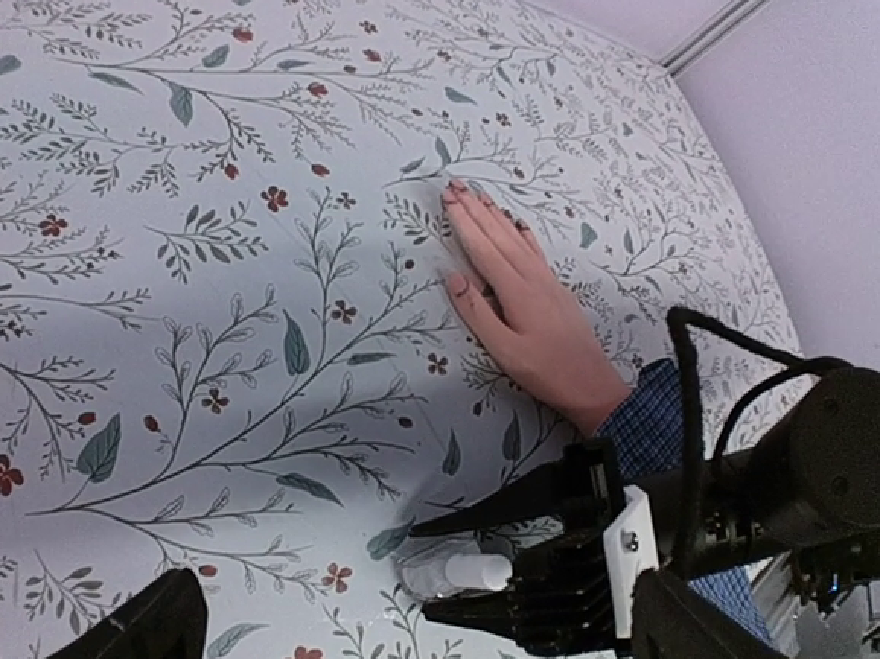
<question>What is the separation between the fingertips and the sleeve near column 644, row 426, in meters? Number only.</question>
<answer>0.250</answer>
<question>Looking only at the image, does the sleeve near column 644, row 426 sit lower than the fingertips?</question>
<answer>no</answer>
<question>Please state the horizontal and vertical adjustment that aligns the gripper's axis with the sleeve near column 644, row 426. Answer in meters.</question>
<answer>0.142 right / 0.089 down</answer>
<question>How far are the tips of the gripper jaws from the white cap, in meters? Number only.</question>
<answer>0.121</answer>
